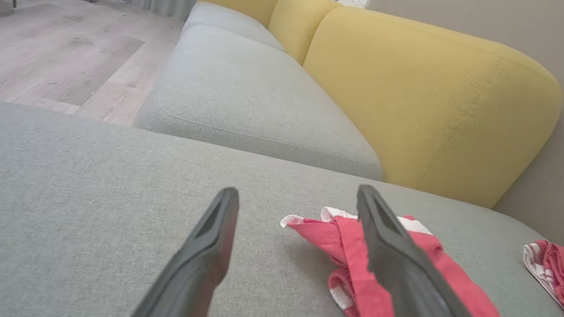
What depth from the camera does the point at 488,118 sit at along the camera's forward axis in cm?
62.0

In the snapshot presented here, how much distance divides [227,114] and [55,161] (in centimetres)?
34.8

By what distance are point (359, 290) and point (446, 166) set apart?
567 mm

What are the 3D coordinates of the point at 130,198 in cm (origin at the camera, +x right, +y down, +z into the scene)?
(-13.9, 3.7, 28.0)

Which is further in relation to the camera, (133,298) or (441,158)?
(441,158)

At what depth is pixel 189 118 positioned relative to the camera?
0.574 meters

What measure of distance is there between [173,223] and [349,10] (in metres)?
1.346

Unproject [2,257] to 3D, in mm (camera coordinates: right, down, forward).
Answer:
(-185, 65, 196)

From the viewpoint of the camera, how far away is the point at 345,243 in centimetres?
23.4

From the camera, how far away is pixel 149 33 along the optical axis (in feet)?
7.871

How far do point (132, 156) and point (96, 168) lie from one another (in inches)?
1.77

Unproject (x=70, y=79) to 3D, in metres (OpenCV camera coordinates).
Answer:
(-0.881, -0.330, 1.279)

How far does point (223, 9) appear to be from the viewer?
7.691ft

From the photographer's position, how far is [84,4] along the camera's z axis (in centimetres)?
252.3

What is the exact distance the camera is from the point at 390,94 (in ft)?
2.763

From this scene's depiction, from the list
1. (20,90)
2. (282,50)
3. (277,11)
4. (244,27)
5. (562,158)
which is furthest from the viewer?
(277,11)

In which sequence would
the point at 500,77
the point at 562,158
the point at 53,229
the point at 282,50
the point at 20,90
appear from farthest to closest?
the point at 282,50 → the point at 20,90 → the point at 562,158 → the point at 500,77 → the point at 53,229

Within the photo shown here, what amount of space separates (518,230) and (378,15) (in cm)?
88.3

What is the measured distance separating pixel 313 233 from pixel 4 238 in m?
0.225

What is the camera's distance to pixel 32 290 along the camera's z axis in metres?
0.184

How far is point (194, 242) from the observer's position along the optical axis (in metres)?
0.082

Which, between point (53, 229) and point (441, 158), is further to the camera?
point (441, 158)

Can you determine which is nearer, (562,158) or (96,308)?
(96,308)
